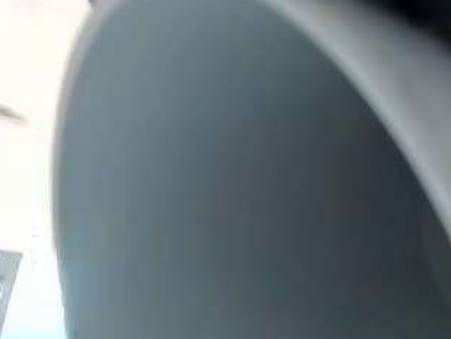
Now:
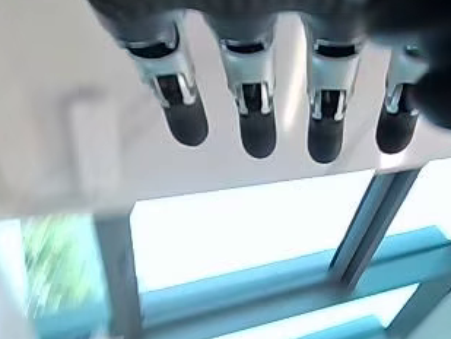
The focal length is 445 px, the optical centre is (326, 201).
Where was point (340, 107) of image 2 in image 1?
moved
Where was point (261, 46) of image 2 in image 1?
moved
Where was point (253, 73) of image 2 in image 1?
moved
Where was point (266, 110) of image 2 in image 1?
moved
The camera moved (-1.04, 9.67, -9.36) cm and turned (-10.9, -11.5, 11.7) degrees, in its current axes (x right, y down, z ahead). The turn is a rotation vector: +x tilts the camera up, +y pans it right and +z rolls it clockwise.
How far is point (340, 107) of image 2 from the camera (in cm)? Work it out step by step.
Same point in image 1: it moved, so can't triangulate
Estimated depth ≈ 20.1 cm
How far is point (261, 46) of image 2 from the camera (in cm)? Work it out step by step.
Same point in image 1: it moved, so can't triangulate
Estimated depth ≈ 14.1 cm
